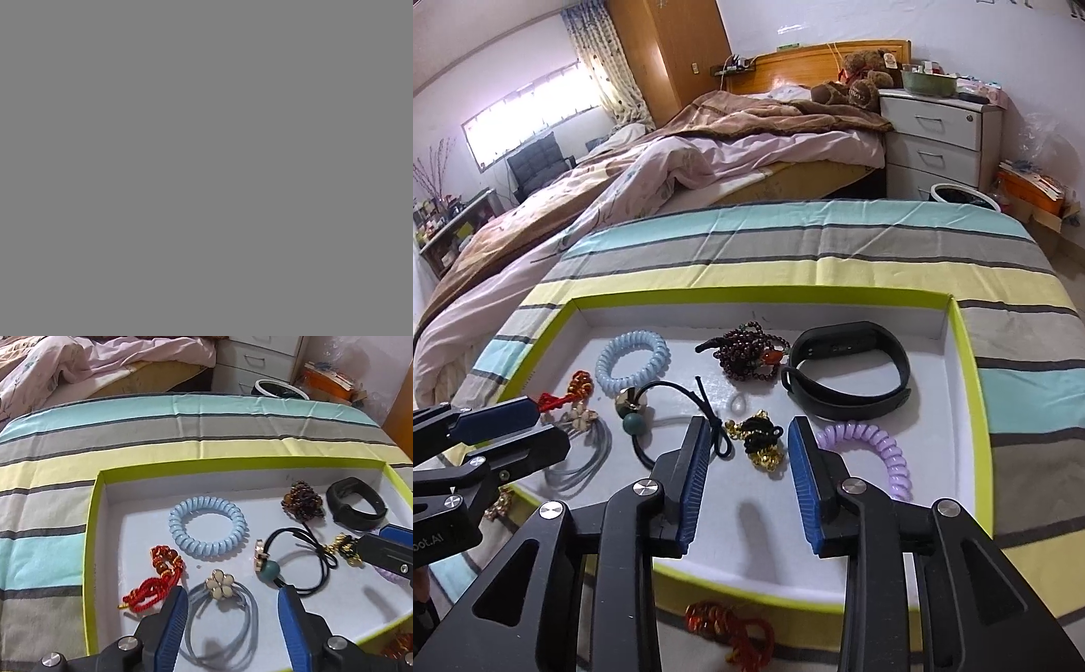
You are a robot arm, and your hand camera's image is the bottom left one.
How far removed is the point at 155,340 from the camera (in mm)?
860

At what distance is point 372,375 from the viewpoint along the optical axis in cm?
123.8

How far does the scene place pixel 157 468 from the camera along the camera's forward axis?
196 millimetres

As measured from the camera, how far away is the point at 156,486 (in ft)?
0.664

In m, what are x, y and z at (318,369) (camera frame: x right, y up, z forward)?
(0.597, 0.762, 1.249)

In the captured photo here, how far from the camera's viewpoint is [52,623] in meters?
0.133

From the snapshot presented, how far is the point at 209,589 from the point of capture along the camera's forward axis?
147mm

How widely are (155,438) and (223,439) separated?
73 mm

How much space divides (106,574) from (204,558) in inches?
2.61

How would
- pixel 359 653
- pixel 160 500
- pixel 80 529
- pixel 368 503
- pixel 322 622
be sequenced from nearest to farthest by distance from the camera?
pixel 359 653, pixel 322 622, pixel 80 529, pixel 160 500, pixel 368 503

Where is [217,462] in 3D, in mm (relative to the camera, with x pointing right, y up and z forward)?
(8, 32, 205)

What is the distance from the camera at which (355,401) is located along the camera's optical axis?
4.253 ft

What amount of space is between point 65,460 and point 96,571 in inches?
5.88

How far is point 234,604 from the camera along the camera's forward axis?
15.4 centimetres

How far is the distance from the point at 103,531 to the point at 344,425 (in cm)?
35.6

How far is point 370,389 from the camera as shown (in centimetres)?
129.6

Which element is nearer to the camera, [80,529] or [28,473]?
[80,529]

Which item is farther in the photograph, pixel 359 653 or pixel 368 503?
pixel 368 503

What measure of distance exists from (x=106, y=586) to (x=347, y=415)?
0.416m

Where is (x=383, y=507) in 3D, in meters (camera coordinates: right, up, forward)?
(0.168, 0.000, 0.213)

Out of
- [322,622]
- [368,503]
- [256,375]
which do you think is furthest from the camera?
[256,375]

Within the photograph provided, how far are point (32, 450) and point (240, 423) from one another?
24.6 centimetres
